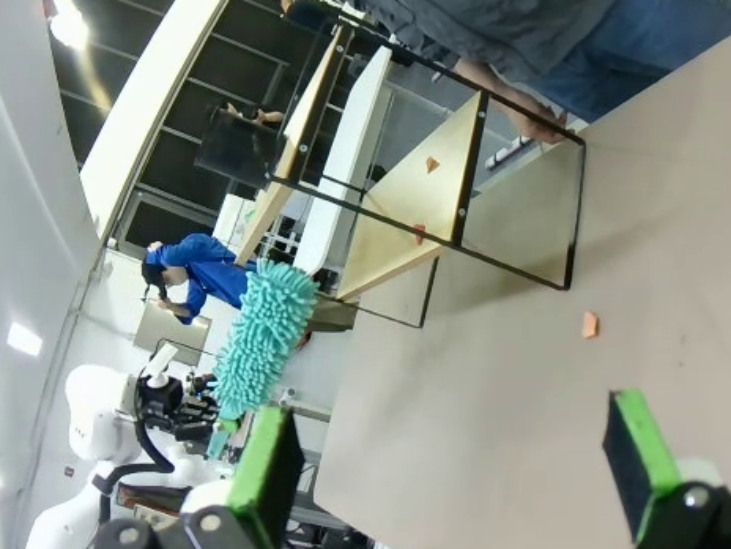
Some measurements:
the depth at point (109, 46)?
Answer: 4811 millimeters.
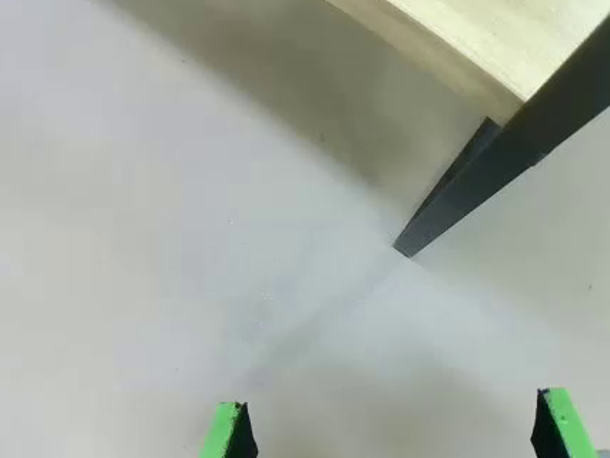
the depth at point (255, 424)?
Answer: 242 millimeters.
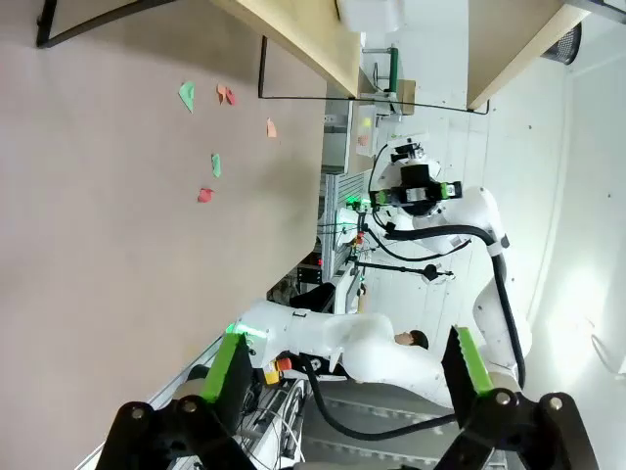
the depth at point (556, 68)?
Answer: 2578 millimeters.
